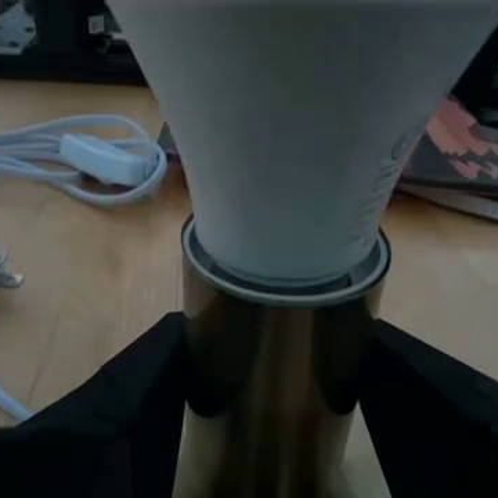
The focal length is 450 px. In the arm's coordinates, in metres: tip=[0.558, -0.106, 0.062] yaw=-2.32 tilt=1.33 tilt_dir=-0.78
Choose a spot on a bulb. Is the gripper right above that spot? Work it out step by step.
Bulb: pixel (300, 83)
Where the gripper would land: (243, 453)
Offset right in the picture: about -0.009 m (measured in the arm's xy plane; from this camera angle, the point appears right of the landing spot)
Offset up in the picture: about -0.030 m (measured in the arm's xy plane; from this camera angle, the point appears above the landing spot)
Picture right, in the arm's axes = (cos(yaw), sin(yaw)) = (cos(-2.32), sin(-2.32)) = (-0.681, -0.732)
Picture up, in the arm's axes = (-sin(yaw), cos(yaw)) = (0.732, -0.681)
Move = offset right * picture right + offset up * picture up = -0.009 * (-0.681, -0.732) + (-0.030) * (0.732, -0.681) = (-0.016, 0.027) m
New position = tip + move = (0.558, -0.106) + (-0.016, 0.027) = (0.542, -0.079) m
Length of the move = sqrt((-0.016)^2 + 0.027^2) = 0.031 m
Lined up (within 0.02 m)? 0.031 >= 0.02, so no
